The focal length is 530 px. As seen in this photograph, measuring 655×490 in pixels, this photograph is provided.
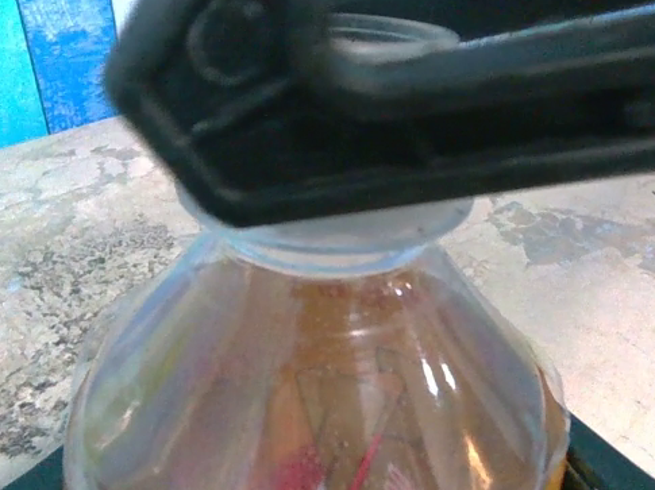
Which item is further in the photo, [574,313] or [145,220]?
[145,220]

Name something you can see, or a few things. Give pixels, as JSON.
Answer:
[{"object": "red label", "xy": [299, 485]}]

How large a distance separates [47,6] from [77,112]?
4.20 inches

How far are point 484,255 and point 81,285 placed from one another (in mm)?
259

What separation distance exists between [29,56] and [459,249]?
435 mm

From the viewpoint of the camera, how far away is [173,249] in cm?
35.2

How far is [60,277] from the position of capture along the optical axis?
32.1 cm

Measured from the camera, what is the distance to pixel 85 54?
53.3 cm

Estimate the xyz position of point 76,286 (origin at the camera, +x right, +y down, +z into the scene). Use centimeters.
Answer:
(-14.9, 2.5, 31.4)

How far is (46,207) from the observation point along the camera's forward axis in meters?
0.39

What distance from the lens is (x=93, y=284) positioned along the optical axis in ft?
1.04

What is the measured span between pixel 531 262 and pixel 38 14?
0.49 metres

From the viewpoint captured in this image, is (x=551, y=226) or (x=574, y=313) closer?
(x=574, y=313)

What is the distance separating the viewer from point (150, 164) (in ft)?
1.52

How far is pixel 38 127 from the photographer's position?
519mm

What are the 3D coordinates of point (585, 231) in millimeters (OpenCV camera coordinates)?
(195, -10, 396)

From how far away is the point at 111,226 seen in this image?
374 millimetres

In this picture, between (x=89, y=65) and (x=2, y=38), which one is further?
(x=89, y=65)
